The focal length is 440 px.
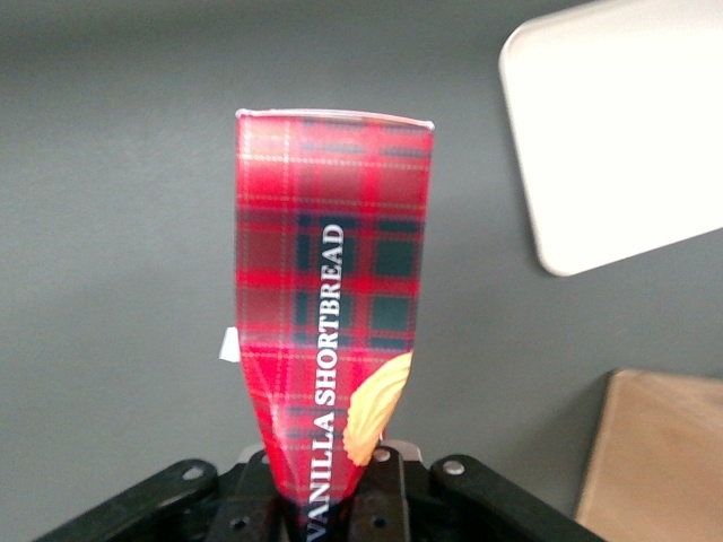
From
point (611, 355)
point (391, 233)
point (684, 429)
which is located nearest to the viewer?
point (391, 233)

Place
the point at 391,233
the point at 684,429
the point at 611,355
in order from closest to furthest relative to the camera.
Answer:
the point at 391,233
the point at 684,429
the point at 611,355

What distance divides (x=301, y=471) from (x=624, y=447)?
52.2 cm

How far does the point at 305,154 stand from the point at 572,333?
1.641 ft

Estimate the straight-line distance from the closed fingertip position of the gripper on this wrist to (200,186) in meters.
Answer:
0.341

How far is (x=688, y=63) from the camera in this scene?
46.3 centimetres

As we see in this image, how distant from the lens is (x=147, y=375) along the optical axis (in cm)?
46.4

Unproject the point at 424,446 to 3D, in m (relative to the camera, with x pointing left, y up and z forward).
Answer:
(-0.070, -0.200, 0.515)

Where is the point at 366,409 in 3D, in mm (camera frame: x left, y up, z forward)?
(0, -29, 96)

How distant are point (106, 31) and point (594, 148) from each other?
0.497 meters

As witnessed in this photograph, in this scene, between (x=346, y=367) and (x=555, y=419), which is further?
(x=555, y=419)

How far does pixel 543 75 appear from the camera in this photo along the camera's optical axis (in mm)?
448

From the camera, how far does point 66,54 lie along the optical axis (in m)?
0.400

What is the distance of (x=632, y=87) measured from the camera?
460 mm

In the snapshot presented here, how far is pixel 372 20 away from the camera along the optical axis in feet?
1.389

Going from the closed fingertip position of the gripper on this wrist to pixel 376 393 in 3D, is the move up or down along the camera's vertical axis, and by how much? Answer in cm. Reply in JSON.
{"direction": "up", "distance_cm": 2.7}

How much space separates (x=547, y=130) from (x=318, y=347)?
1.481ft

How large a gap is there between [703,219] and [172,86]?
58.7 cm

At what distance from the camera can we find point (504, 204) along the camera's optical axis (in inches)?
18.54

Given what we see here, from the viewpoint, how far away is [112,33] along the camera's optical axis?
1.315ft

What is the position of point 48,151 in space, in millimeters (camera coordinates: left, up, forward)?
(301, 119, 413)

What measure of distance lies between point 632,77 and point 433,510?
0.516 metres

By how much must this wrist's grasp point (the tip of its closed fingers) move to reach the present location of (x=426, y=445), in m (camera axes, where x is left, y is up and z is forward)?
(-0.085, -0.146, 0.352)

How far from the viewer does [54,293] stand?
43.8 cm

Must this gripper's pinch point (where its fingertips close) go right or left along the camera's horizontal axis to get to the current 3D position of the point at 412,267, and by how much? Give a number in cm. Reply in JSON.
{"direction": "right", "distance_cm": 2.2}

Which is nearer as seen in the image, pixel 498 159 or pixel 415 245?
pixel 415 245

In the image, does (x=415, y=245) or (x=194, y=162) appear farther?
(x=194, y=162)
